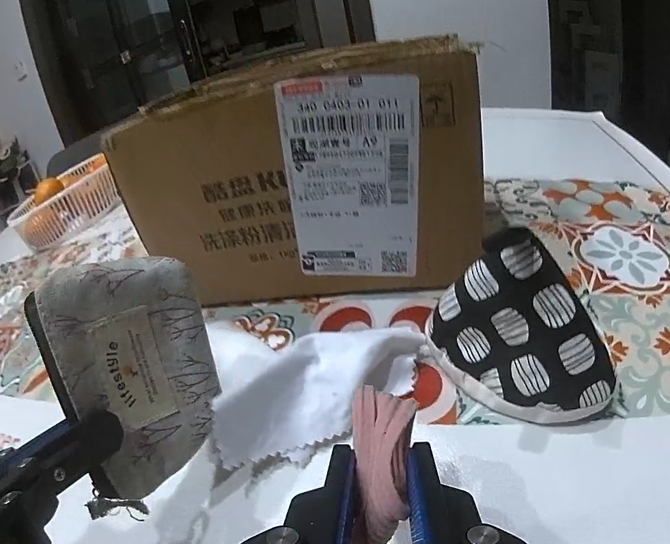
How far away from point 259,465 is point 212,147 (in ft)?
0.573

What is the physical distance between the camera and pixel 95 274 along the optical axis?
0.493 feet

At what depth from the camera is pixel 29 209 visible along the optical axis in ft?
2.096

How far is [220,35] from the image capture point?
11.308 ft

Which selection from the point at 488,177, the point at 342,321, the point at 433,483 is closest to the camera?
the point at 433,483

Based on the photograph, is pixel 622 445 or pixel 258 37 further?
pixel 258 37

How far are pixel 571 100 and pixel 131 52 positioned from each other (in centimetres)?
316.7

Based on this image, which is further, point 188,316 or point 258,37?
point 258,37

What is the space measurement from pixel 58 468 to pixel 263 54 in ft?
11.952

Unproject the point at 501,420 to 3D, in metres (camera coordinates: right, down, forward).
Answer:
(0.079, 0.069, 0.181)

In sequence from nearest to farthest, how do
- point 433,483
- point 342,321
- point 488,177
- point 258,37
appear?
point 433,483
point 342,321
point 488,177
point 258,37

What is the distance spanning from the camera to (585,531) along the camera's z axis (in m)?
0.125

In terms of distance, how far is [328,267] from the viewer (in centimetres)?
27.1

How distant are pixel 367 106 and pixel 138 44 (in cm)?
185.6

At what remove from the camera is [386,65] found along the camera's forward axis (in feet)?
0.624

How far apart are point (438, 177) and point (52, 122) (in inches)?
86.41

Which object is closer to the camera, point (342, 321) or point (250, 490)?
point (250, 490)

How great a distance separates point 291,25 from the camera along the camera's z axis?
329.1 cm

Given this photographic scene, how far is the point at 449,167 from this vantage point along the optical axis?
8.58 inches

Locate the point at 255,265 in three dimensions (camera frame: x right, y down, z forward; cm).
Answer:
(-5.3, -0.5, 27.8)

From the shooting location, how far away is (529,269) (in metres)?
0.158

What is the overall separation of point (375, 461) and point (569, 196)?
34.2cm

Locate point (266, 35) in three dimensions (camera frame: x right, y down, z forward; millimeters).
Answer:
(-667, -2180, 3392)
